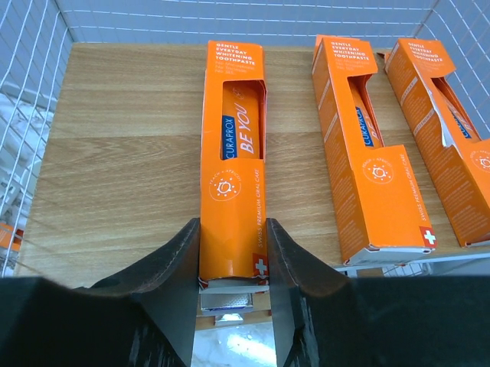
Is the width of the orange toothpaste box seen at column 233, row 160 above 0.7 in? yes
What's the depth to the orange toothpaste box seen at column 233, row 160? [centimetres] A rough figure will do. roughly 15 cm
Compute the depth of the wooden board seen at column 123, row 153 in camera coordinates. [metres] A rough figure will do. roughly 0.19 m
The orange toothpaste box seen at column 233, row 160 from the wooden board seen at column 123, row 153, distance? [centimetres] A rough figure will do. roughly 8 cm
